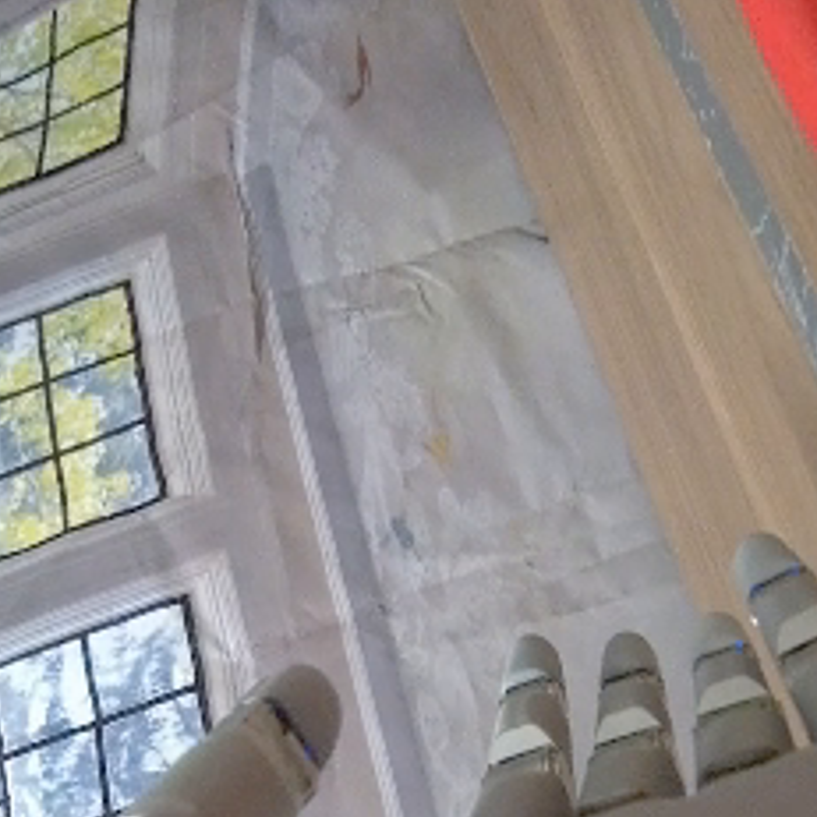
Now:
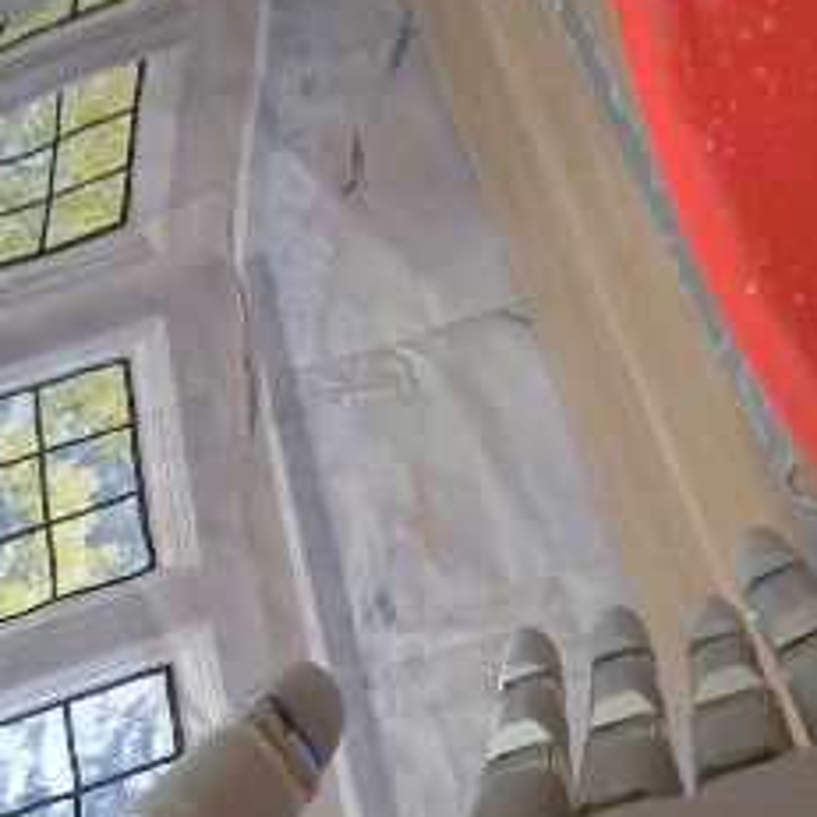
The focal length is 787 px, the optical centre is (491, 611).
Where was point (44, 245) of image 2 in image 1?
[41, 169]
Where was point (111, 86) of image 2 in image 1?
[105, 1]
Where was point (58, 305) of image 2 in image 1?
[57, 229]
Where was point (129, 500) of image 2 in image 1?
[136, 428]
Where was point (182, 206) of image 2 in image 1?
[180, 121]
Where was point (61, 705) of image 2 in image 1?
[78, 638]
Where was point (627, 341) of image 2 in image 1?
[650, 228]
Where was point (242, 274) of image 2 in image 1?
[244, 189]
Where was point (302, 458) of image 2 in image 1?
[312, 382]
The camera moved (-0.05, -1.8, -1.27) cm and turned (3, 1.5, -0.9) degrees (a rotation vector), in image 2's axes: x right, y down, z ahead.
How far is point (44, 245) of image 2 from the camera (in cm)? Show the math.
Match in image 1: (41, 169)
Lens distortion: small, but non-square pixels can throw off triangulation
Depth ≈ 62.2 cm
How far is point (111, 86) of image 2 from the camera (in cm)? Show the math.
Match in image 1: (105, 1)
Lens distortion: small, but non-square pixels can throw off triangulation
Depth ≈ 66.7 cm
